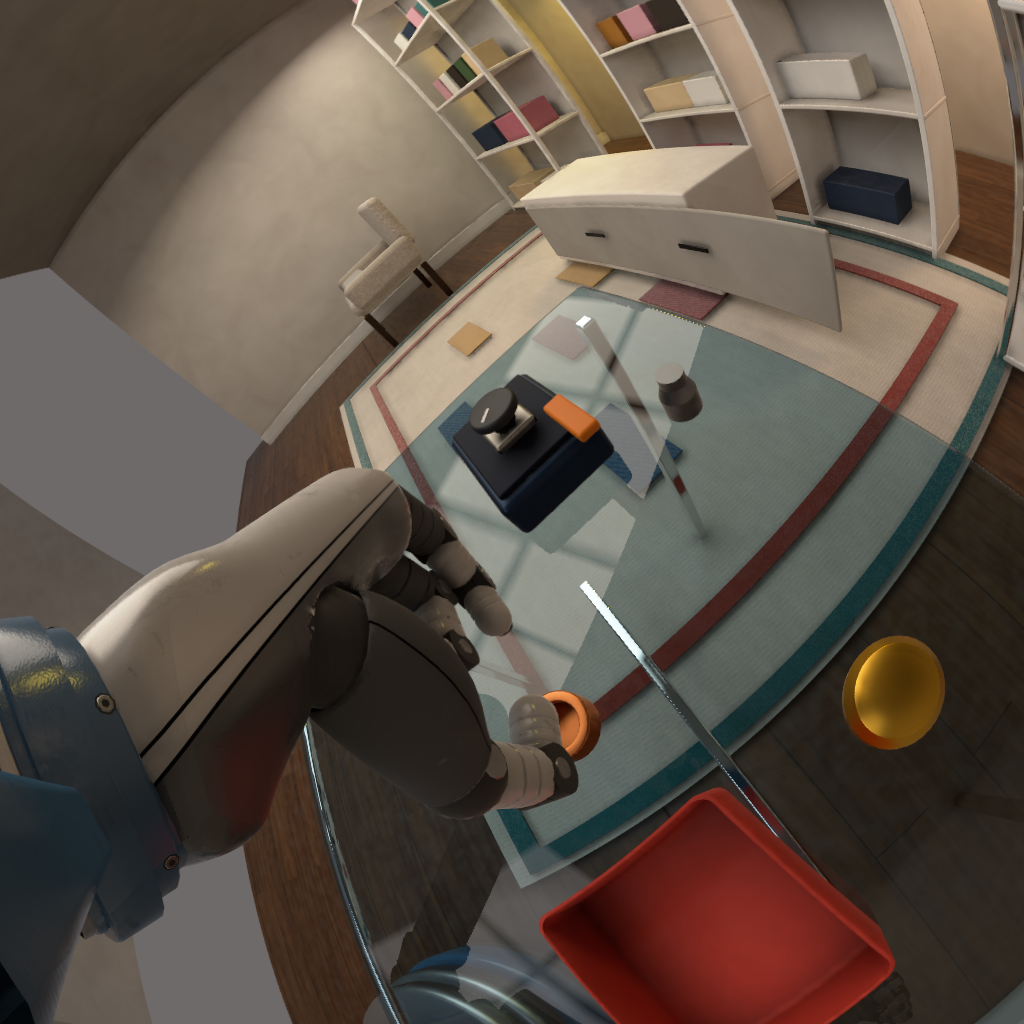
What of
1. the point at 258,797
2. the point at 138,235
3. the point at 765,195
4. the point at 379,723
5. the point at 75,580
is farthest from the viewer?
the point at 75,580

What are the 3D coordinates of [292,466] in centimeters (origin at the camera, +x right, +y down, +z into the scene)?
(-168.5, -34.9, 311.6)

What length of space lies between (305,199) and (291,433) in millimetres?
2106

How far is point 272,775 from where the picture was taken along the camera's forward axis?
0.069m

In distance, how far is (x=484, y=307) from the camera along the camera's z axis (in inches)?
97.90

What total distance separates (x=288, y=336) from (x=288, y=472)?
1370mm

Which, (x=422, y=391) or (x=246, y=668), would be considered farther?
(x=422, y=391)

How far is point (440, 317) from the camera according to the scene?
281.9 cm

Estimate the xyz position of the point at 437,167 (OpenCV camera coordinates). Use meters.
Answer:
(-0.669, -3.096, 3.118)

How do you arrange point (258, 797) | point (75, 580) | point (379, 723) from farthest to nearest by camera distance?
point (75, 580), point (379, 723), point (258, 797)

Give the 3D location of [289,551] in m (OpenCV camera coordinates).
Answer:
(-0.052, 0.009, 0.095)

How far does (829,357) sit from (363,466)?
2147 mm

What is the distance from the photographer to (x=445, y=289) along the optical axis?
296.9cm

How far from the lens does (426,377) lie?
94.82 inches

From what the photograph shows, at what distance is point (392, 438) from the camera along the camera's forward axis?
2257mm

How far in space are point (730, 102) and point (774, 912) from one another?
8.507 ft

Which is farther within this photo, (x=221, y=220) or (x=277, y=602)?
(x=221, y=220)

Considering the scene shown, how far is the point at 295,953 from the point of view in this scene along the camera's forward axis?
3.142 feet

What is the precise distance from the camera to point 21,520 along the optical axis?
340.9 centimetres

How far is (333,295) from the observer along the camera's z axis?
3.443 meters

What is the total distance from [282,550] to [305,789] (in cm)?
184.4

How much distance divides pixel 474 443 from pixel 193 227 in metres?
4.064

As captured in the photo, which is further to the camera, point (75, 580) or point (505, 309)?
point (75, 580)
